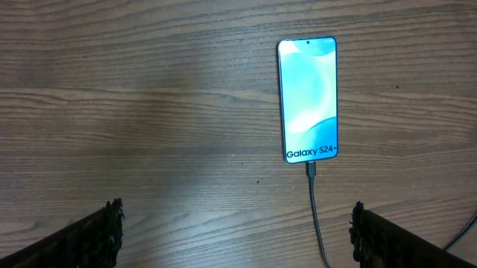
What is the two-direction offset between the gripper axis and the phone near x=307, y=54? Give it in millimetres. Digits only. Count left and up as positive. [-84, +30]
The phone — how far ahead of the fingertips along the approach axis? Give it in millimetres. Digits only. 238
